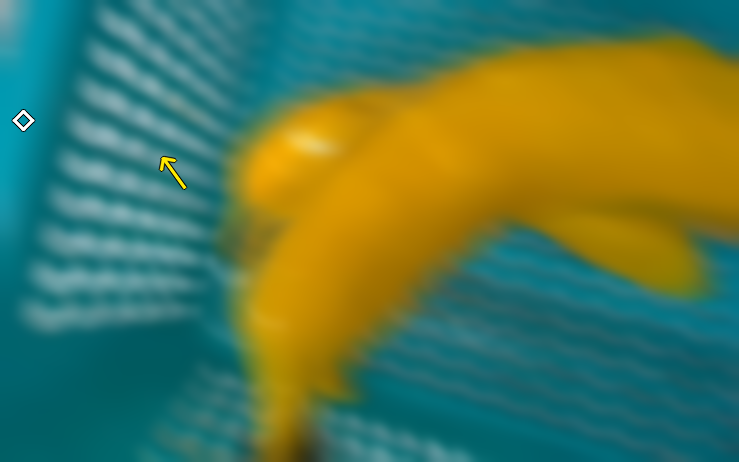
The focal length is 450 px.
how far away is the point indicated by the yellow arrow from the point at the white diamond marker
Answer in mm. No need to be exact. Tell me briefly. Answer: approx 53 millimetres
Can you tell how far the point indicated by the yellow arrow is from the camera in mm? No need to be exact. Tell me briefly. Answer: Close to 151 millimetres.
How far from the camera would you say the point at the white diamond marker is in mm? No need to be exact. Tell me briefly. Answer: That's 100 millimetres.
